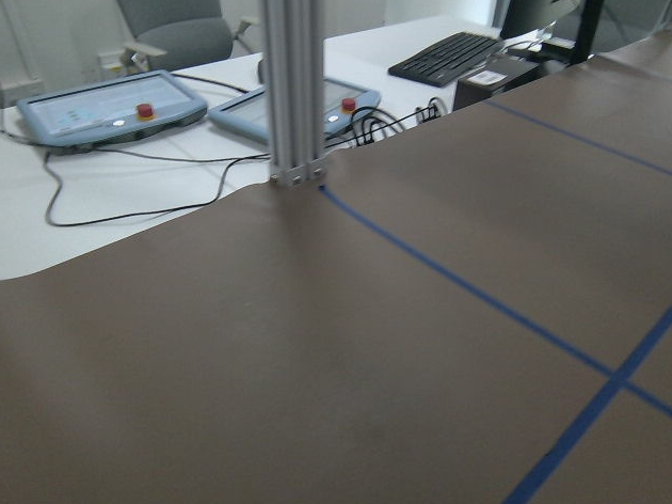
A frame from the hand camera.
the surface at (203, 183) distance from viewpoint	29.5 inches
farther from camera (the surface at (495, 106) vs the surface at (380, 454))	the surface at (495, 106)
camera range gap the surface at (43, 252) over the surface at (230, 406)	10.2 inches
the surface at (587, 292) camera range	18.0 inches
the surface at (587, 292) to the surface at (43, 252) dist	24.0 inches
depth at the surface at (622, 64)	38.4 inches
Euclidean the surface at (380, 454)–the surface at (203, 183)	21.2 inches
